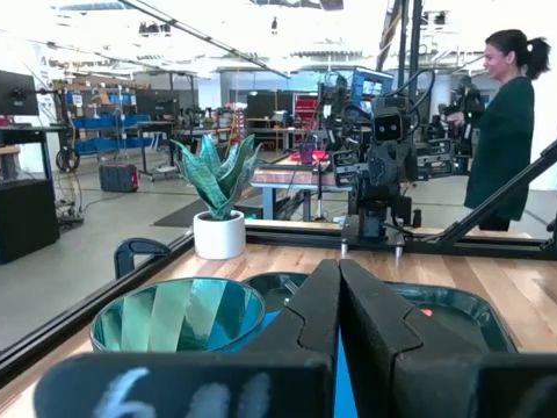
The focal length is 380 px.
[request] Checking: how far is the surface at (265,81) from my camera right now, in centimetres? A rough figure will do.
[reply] About 495 centimetres.
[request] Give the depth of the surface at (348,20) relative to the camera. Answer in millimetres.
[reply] Approximately 4508 millimetres.
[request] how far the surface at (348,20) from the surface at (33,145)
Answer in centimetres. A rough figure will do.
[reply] Roughly 367 centimetres in a straight line.
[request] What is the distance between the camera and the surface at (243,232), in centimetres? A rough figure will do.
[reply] Estimated at 74 centimetres.
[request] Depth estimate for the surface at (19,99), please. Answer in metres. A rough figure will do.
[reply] I'd estimate 3.54 metres.
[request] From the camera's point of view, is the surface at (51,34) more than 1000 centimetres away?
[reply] No.
